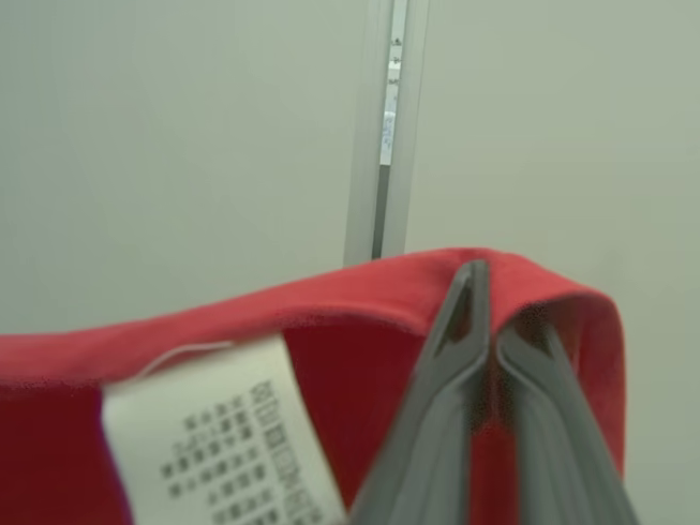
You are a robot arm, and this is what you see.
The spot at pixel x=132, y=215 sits 82.1 cm from the camera.
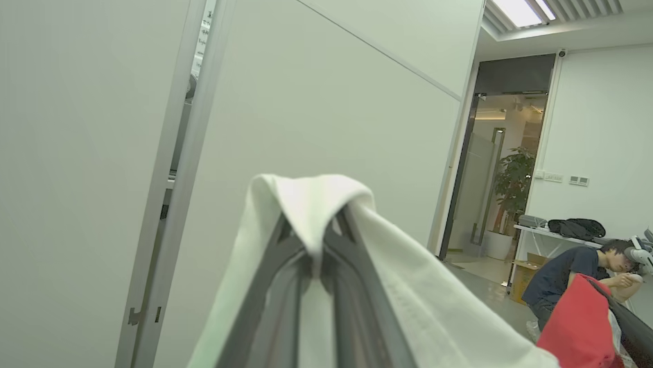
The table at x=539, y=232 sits 329.2 cm from the camera.
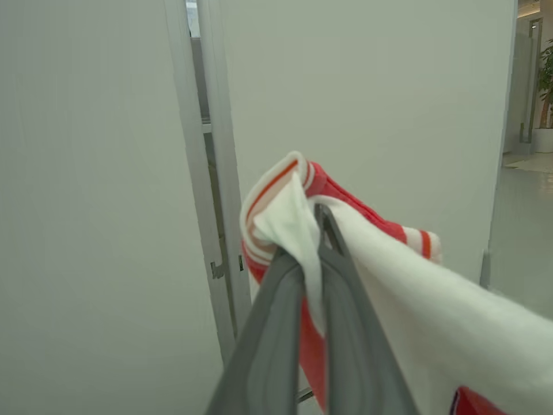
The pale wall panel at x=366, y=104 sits 62.6 cm from the camera.
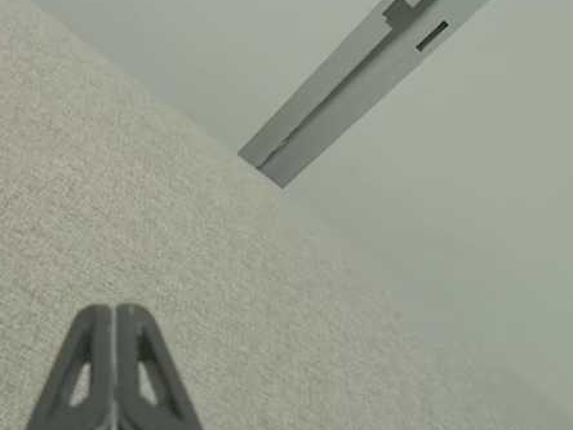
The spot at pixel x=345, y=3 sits 71.3 cm from the camera.
